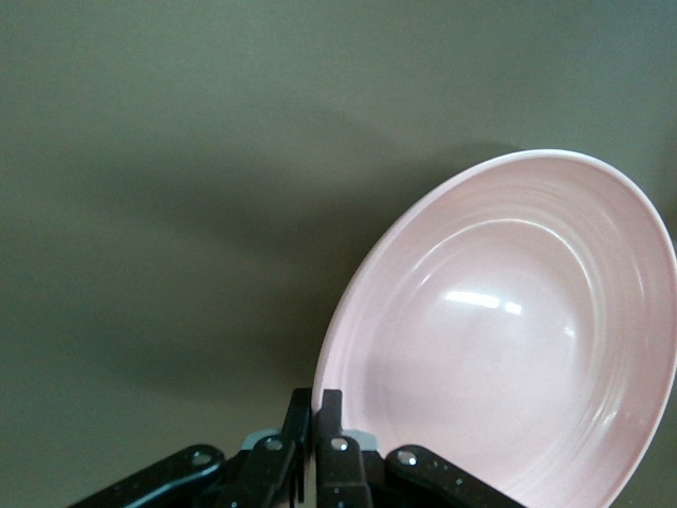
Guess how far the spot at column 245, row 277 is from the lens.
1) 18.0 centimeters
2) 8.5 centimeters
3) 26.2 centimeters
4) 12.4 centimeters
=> 3)
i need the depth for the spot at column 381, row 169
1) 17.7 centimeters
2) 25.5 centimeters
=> 2)
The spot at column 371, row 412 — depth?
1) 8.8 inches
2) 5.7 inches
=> 1)
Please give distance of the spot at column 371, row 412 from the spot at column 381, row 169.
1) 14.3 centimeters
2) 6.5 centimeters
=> 1)
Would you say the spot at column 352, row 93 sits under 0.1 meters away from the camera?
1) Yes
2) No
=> 2)
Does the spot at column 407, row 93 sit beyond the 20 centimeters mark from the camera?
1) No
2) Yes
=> 2)
